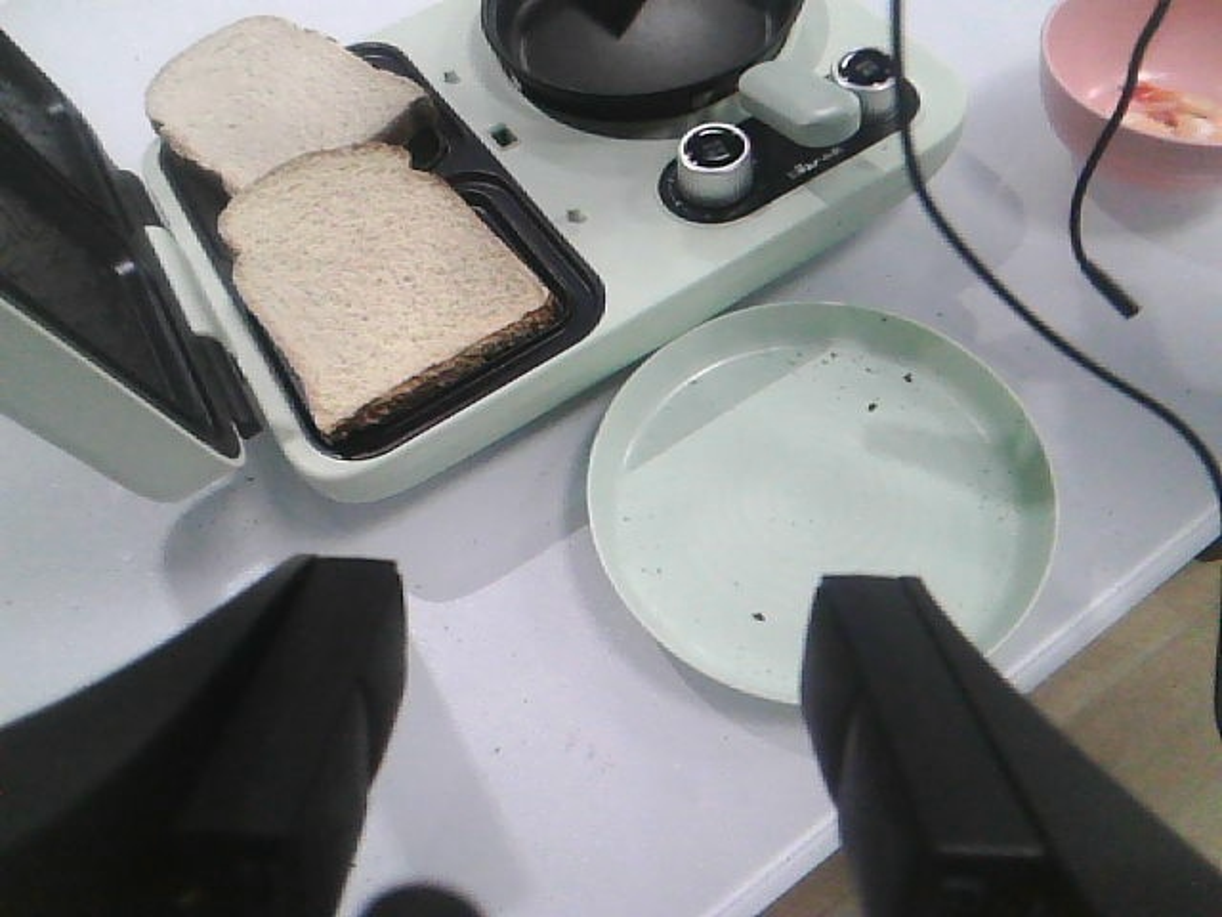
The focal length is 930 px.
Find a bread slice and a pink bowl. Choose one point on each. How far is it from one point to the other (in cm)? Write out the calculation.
Bread slice: pixel (264, 90), depth ≈ 47.5 cm
Pink bowl: pixel (1089, 42), depth ≈ 48.9 cm
Offset across the image ≈ 42.3 cm
Depth offset = 48.9 - 47.5 = 1.4 cm
Distance = sqrt(offset across the image^2 + depth offset^2) = sqrt(42.3^2 + 1.4^2) = 42.3 cm
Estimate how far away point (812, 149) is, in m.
0.429
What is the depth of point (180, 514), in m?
0.430
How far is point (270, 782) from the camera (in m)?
0.077
